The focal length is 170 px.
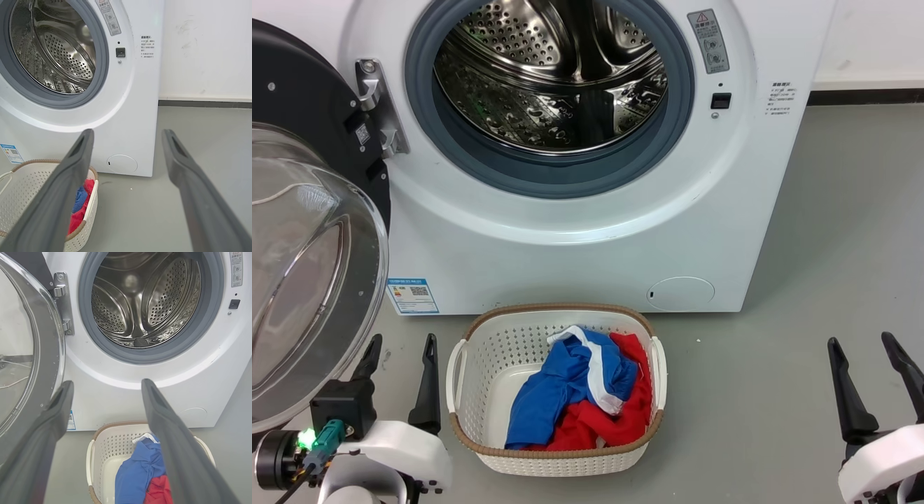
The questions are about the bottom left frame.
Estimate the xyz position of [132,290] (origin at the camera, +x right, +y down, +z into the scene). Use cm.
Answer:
(2.6, -37.7, 72.6)

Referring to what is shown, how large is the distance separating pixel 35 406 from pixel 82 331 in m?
0.218

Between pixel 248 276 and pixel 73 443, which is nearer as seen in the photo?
pixel 248 276

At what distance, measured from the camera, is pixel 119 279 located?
700mm

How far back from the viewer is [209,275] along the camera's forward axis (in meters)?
0.386

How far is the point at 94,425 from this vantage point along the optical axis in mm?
622

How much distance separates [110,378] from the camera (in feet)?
1.702

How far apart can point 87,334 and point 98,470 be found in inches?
15.12

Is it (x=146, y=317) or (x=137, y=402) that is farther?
(x=146, y=317)

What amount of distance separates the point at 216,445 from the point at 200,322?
1.544 ft

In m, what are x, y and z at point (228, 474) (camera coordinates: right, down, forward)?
(0.331, 0.312, 0.568)

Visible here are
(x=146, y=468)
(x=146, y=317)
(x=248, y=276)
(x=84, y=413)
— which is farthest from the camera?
(x=146, y=317)

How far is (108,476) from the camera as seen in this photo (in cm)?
53.2

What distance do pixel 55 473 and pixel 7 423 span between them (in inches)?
13.56

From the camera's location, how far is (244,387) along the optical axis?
945 millimetres

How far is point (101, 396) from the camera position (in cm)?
54.0

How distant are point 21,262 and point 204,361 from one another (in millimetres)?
490

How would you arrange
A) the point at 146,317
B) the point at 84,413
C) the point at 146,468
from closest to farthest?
1. the point at 146,468
2. the point at 84,413
3. the point at 146,317

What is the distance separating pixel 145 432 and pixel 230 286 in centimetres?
45.5

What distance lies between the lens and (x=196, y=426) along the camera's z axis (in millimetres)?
670

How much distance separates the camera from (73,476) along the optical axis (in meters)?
0.537

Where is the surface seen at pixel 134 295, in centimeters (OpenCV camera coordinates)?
(3.4, -36.0, 73.7)
